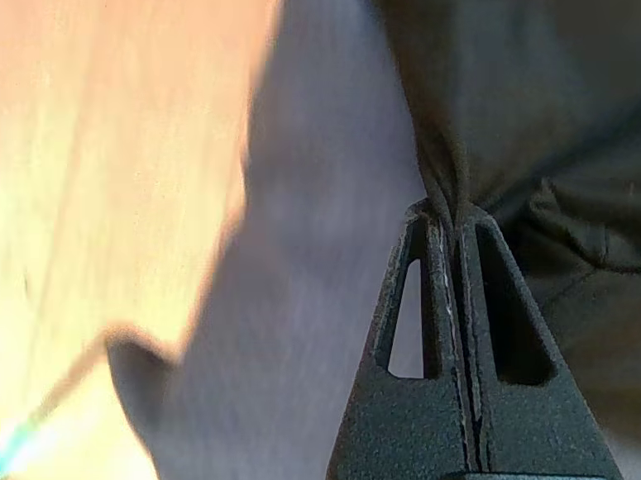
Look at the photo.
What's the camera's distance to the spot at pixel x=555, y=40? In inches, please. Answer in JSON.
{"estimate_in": 6.0}
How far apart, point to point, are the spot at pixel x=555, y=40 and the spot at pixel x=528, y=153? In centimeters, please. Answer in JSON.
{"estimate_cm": 3.8}
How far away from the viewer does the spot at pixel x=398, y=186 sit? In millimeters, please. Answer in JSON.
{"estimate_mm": 183}
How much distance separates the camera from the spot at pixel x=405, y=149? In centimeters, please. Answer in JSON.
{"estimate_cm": 18.3}
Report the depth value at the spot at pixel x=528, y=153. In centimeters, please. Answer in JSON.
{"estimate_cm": 14.8}
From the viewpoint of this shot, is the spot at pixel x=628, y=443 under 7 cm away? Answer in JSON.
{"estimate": false}
